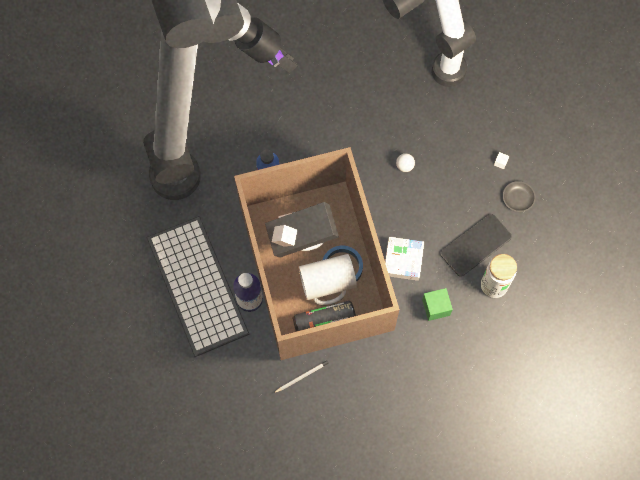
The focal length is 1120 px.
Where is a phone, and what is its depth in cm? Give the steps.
Pixel: (475, 245)
Endpoints: (449, 265), (502, 224)
Apparent size = sqrt((502 - 449)**2 + (265 - 224)**2) = 67 px
Physical size ~ 15.7 cm
Depth = focal length * physical size / apparent size = 1120 * 15.7 / 67 = 262.4 cm
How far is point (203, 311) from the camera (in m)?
2.480
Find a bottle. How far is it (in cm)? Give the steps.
Pixel: (248, 292)
Endpoints: (235, 295), (260, 289)
Apparent size = sqrt((260 - 235)**2 + (295 - 289)**2) = 26 px
Physical size ~ 5.6 cm
Depth = focal length * physical size / apparent size = 1120 * 5.6 / 26 = 241.2 cm
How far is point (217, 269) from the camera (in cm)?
251.1
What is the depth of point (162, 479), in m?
2.376
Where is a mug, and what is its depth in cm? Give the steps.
Pixel: (328, 278)
Endpoints: (303, 288), (354, 275)
Apparent size = sqrt((354 - 303)**2 + (288 - 275)**2) = 53 px
Physical size ~ 11.5 cm
Depth = focal length * physical size / apparent size = 1120 * 11.5 / 53 = 243.0 cm
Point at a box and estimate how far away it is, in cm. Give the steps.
Pixel: (307, 228)
Endpoints: (295, 212), (307, 247)
Apparent size = sqrt((307 - 295)**2 + (247 - 212)**2) = 37 px
Physical size ~ 8.1 cm
Depth = focal length * physical size / apparent size = 1120 * 8.1 / 37 = 245.2 cm
